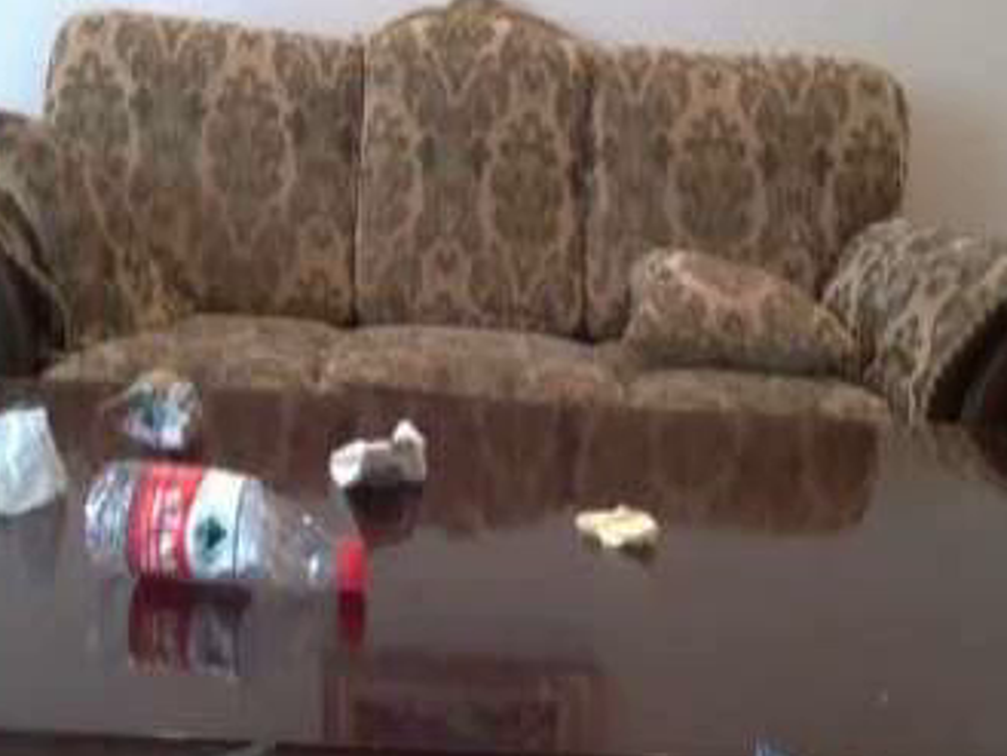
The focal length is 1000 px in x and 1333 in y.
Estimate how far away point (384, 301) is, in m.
2.302
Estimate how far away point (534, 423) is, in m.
1.273
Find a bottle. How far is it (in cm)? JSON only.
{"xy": [163, 521], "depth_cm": 76.0}
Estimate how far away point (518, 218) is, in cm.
230.5
